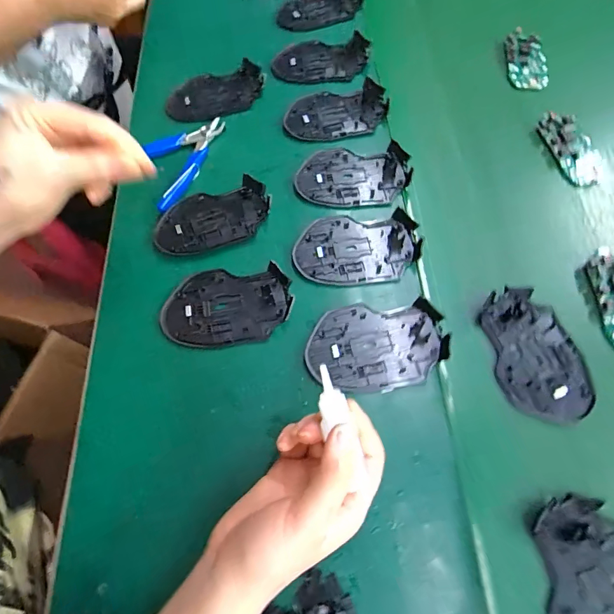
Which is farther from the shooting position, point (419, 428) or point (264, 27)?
point (264, 27)

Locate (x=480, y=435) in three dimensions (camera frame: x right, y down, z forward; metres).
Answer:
(0.137, 0.102, 0.310)

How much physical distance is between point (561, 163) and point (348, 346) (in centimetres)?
30.9

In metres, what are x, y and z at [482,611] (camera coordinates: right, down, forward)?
(0.116, 0.200, 0.258)

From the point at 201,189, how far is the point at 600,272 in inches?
15.39

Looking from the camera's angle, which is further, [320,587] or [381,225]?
[381,225]

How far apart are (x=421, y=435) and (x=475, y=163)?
0.978 feet

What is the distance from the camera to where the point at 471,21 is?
52.6cm

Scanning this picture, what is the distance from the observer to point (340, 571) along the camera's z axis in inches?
10.63

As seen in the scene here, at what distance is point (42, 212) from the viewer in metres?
0.29

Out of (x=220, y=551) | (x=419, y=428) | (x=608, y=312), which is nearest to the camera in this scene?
(x=220, y=551)

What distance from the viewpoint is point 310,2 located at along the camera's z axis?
0.53 m

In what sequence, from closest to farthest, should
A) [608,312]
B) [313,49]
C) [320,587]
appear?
1. [320,587]
2. [608,312]
3. [313,49]

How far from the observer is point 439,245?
1.268 ft

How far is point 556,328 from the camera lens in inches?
13.45

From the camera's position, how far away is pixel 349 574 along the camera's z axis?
0.27 meters

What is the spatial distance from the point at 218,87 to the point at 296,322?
32.3 centimetres

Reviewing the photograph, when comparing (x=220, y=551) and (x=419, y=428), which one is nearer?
(x=220, y=551)

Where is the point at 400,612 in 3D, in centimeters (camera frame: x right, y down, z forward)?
(6.2, 20.2, 25.9)

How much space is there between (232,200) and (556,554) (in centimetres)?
39.4

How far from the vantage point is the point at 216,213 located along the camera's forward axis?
0.39 metres

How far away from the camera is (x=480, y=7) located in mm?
537

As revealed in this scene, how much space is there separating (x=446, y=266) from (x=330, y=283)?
11.6 centimetres
